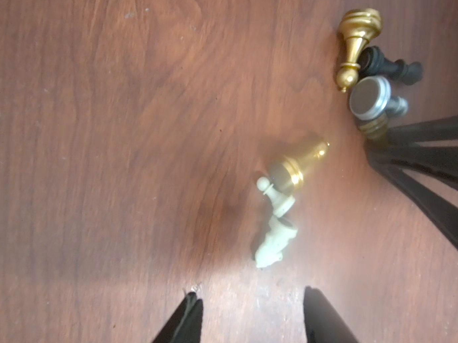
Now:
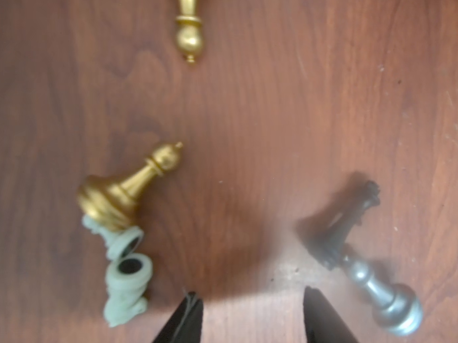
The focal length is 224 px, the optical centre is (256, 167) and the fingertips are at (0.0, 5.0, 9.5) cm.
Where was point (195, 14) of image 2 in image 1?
[356, 62]
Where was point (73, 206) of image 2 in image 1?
[246, 172]
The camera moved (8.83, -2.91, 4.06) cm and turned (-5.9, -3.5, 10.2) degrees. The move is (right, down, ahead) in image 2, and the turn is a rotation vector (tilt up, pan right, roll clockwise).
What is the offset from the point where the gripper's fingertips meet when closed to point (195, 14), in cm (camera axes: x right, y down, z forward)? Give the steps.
In image 1: (356, 62)
Lens distortion: small
Corrected for the turn = (356, 62) rotated by (5.9, 3.5, -10.2) degrees = (355, 10)
Parallax in x = 355 - 195 = 160 px
Pixels from centre = 355 - 256 = 99 px
Depth = (focal length · move right - pixels from centre · move ahead) / parallax = (224 · 8.83 - 99 · 4.06) / 160 = (1977.92 - 401.94) / 160 = 1575.98 / 160 = 9.8 cm
Right of the camera ≈ -2.7 cm
Down from the camera ≈ -6.2 cm
Offset = (right, down, depth) - fingertips = (-2.7, -6.2, 9.8) - (0.0, 5.0, 9.5) = (-2.7, -11.2, 0.3) cm
Between the fingers? no
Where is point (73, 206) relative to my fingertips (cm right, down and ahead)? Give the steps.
In image 1: (246, 172)
Lens distortion: small
Corrected for the turn = (246, 172) rotated by (5.9, 3.5, -10.2) degrees = (259, 149)
Parallax in x = 259 - 73 = 186 px
Pixels from centre = 259 - 256 = 3 px
Depth = (focal length · move right - pixels from centre · move ahead) / parallax = (224 · 8.83 - 3 · 4.06) / 186 = (1977.92 - 12.18) / 186 = 1965.74 / 186 = 10.6 cm
Right of the camera ≈ -8.7 cm
Down from the camera ≈ 1.7 cm
Offset = (right, down, depth) - fingertips = (-8.7, 1.7, 10.6) - (0.0, 5.0, 9.5) = (-8.7, -3.3, 1.1) cm
Between the fingers? no
